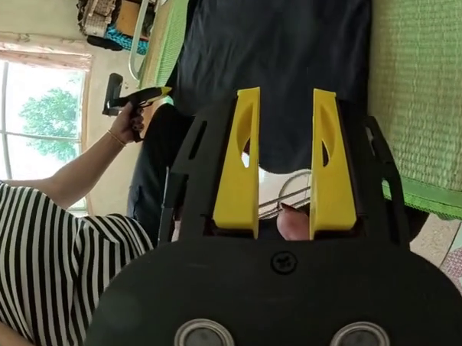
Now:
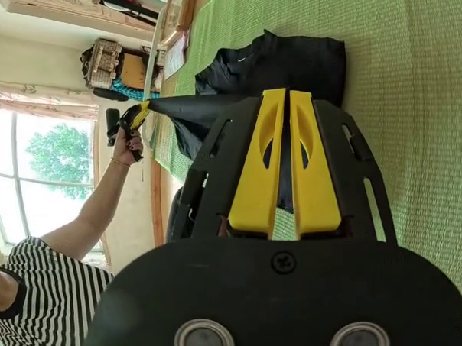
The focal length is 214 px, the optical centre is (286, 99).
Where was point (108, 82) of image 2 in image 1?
[102, 27]
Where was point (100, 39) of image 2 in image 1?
out of view
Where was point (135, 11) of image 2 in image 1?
out of view
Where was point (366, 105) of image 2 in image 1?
out of view
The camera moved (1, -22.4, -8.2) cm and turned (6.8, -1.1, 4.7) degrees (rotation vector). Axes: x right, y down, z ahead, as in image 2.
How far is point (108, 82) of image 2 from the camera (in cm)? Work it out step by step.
Match in image 1: (102, 27)
Lens distortion: too large to triangulate
Estimated depth ≈ 194.8 cm
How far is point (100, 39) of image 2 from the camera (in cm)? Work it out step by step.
Match in image 1: out of view, so can't triangulate
Estimated depth ≈ 185.0 cm
